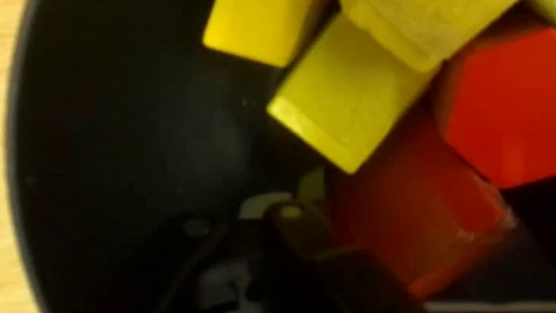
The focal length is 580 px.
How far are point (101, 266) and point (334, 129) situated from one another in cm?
5.5

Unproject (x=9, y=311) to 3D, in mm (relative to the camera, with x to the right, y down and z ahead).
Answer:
(-85, 49, 195)

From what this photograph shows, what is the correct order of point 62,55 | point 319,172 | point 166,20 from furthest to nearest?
point 319,172 > point 166,20 > point 62,55

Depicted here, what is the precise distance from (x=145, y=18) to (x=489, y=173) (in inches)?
3.13

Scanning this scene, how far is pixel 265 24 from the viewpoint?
4.86 inches

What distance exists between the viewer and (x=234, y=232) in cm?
12.4

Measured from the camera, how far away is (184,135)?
143 mm

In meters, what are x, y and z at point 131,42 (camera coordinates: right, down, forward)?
(-0.029, -0.023, 0.119)

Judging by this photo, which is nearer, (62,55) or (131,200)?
(62,55)

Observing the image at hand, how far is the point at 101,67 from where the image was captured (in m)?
0.12

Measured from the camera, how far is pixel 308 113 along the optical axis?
124 millimetres

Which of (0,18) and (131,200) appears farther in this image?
(0,18)

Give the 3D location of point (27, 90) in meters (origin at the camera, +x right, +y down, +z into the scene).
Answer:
(-0.041, -0.011, 0.099)

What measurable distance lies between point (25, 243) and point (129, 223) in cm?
2.6

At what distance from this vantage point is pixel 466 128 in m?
0.12

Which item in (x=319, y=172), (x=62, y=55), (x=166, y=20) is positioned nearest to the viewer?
(x=62, y=55)

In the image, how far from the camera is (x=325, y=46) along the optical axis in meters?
0.12

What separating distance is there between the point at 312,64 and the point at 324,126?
0.044ft

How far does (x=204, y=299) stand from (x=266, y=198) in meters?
0.05

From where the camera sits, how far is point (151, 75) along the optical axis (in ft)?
0.42

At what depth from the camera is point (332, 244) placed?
0.11 m

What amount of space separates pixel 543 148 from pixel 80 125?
0.09 m
